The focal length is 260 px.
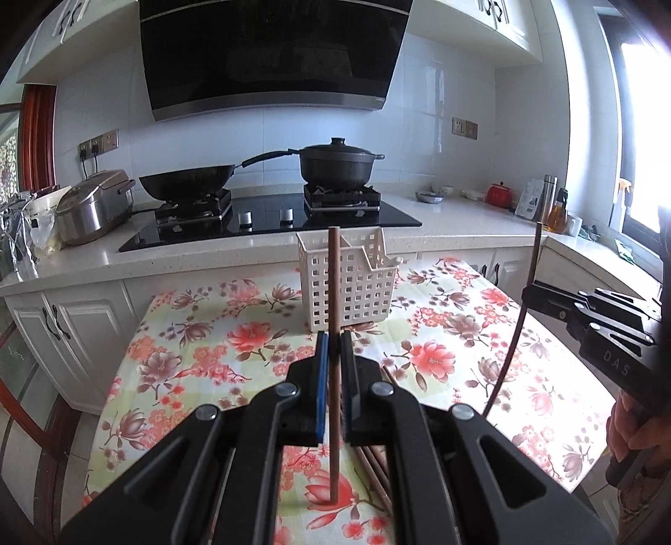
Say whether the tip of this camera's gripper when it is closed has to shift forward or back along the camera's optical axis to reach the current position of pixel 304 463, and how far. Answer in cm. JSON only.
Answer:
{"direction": "forward", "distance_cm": 9.3}

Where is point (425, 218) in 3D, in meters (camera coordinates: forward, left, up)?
(0.729, -0.270, 0.172)

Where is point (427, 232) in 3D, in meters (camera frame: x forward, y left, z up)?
(0.604, -0.230, 0.108)

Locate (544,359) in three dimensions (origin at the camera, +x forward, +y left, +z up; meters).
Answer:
(0.334, -0.380, -0.150)

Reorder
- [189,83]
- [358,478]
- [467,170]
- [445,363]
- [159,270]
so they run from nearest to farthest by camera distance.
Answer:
1. [358,478]
2. [445,363]
3. [159,270]
4. [189,83]
5. [467,170]

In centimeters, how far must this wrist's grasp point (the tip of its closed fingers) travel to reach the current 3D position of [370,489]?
19.9

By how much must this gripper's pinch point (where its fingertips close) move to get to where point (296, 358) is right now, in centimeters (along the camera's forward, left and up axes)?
(23.9, 5.7, -8.7)

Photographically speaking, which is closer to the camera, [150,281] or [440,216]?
[150,281]

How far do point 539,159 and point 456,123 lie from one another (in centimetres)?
45.9

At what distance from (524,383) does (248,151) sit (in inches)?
43.84

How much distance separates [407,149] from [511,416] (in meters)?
1.118

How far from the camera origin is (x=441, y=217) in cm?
75.6

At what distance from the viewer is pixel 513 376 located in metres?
0.315

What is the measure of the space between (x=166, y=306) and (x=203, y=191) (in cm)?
33.9

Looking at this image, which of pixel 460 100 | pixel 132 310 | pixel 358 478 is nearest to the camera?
pixel 358 478

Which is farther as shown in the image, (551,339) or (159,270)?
(159,270)

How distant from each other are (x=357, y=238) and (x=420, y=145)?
2.949 ft

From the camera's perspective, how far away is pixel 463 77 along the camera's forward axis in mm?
910

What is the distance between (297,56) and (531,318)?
1.022 meters

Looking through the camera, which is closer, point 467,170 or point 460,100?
point 460,100

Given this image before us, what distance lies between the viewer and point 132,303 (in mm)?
506

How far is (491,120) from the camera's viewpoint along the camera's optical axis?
104.2 centimetres

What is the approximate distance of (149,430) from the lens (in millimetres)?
223

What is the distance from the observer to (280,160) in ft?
3.181

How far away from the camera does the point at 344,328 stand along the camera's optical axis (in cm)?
43.2

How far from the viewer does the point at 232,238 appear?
1.776ft

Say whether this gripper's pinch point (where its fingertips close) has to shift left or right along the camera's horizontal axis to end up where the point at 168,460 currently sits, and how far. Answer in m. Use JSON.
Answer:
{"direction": "left", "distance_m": 0.042}
